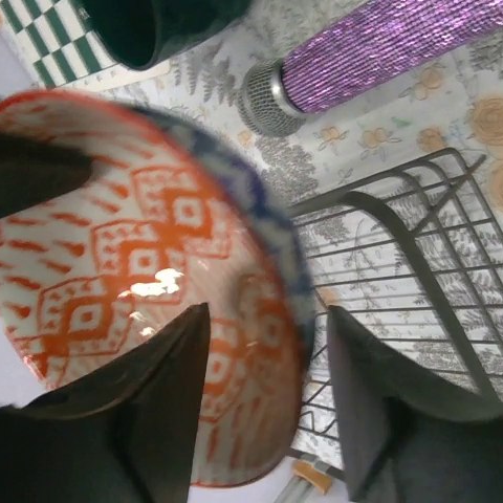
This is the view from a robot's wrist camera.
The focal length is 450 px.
Query: how much further forward from the jaw tips to the microphone at <394, 34>
Result: 134 millimetres from the fingertips.
Query: Checking alignment with the microphone at <394, 34>: does the arm go left or right?
Result: That's right.
Query: Figure out whether the dark teal mug at <184, 21> lies left or right of the hand.
Result: My answer: left.
Query: From the tips of the fingers, how far forward along the approach axis is the dark teal mug at <184, 21>?
Result: Around 189 millimetres forward.
